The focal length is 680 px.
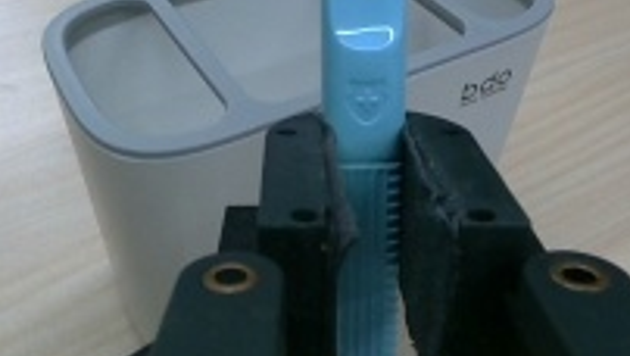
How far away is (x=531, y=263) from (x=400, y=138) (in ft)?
0.093

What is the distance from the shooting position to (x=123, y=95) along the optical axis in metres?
0.217

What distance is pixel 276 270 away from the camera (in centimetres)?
7.2

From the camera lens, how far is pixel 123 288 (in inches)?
8.61

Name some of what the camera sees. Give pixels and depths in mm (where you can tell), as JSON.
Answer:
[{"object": "holder", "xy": [272, 89]}, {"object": "light blue toothbrush", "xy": [363, 14], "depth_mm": 86}]

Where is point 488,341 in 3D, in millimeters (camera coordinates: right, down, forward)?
(20, 18, 79)

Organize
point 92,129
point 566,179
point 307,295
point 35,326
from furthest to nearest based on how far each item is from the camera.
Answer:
1. point 566,179
2. point 35,326
3. point 92,129
4. point 307,295

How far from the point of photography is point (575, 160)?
32.3cm

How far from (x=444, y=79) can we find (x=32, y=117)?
22.4 cm

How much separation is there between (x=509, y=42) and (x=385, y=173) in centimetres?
11.7

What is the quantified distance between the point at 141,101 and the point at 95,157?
5.8cm

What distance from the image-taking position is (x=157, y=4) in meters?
0.199

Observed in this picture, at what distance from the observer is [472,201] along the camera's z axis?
7.9 centimetres

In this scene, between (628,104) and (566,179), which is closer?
(566,179)

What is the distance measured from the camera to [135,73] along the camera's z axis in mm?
216

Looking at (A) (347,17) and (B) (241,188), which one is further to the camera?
(B) (241,188)

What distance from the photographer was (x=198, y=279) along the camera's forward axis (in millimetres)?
70

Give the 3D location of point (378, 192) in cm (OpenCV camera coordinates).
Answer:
(0.9, 0.2, 9.6)
